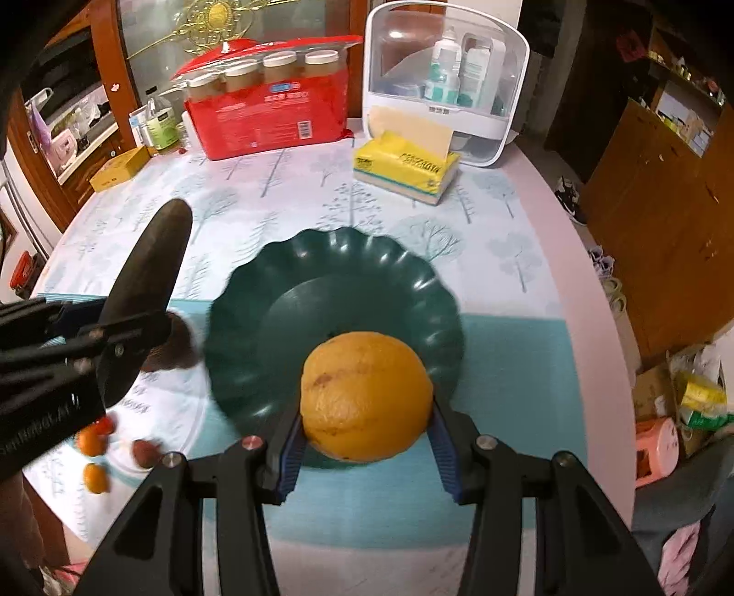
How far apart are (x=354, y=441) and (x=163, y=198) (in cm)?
53.7

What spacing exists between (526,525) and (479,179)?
48.6 centimetres

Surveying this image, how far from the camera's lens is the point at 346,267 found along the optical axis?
0.292 meters

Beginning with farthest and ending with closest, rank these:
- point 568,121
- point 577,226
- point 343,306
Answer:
point 568,121, point 577,226, point 343,306

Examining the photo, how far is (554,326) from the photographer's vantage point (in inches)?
10.84

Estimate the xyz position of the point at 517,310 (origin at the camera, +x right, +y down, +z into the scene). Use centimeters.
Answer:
(16.8, -0.5, 28.4)

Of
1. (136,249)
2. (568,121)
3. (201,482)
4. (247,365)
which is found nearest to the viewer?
(201,482)

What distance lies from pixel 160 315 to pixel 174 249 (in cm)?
3.9

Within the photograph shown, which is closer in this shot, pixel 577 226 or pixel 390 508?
pixel 390 508

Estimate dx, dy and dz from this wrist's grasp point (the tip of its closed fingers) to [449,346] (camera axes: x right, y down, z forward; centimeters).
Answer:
(7.0, -0.9, 10.7)

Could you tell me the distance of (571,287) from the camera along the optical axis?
0.305 m

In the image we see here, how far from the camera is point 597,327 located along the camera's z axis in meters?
0.276

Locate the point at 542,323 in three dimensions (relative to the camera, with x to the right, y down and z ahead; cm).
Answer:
(20.0, 1.0, 27.6)

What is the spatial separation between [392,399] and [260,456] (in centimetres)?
4.6

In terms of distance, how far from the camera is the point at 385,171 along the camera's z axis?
352mm

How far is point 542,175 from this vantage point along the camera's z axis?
69.52 inches

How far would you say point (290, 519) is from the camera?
0.593 feet

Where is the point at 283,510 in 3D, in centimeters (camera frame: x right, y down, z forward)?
(-7.0, 16.3, 18.4)

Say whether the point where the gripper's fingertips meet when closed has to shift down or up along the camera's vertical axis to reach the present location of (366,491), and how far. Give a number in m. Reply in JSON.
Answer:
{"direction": "down", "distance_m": 0.108}

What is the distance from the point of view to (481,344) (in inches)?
10.36

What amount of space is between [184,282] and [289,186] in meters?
0.206

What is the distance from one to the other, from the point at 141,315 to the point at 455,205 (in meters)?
0.384

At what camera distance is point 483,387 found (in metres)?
0.241

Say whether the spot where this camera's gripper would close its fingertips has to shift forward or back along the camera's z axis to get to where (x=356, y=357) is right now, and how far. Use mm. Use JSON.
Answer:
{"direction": "back", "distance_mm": 34}

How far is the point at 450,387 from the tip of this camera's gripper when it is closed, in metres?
0.109

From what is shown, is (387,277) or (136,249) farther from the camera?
(387,277)

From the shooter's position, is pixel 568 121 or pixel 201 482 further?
pixel 568 121
